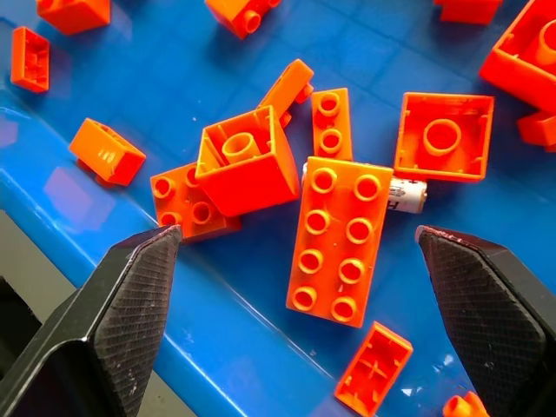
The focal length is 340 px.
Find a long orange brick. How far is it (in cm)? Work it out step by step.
Position in the image: (334, 240)
Edges: (321, 317), (350, 161)
Apparent span = sqrt((350 - 321)**2 + (317 - 161)**2) = 159 px
True span ~ 6.0 cm
Depth = focal length * true span / apparent span = 340 * 6.0 / 159 = 12.8 cm
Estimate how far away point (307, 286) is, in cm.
13.1
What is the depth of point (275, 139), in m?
0.130
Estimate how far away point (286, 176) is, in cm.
13.3
